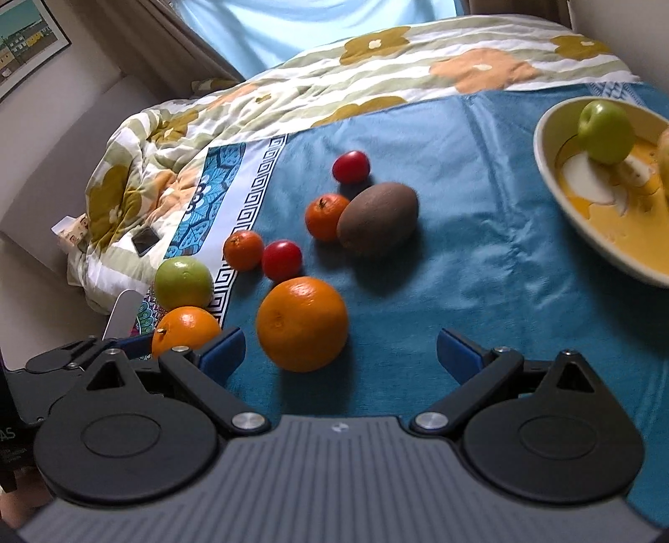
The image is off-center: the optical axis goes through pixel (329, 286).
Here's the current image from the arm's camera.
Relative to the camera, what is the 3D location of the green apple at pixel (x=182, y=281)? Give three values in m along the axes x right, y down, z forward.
(-0.127, 0.021, 0.233)
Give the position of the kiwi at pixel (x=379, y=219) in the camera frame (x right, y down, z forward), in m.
(0.027, -0.024, 0.202)
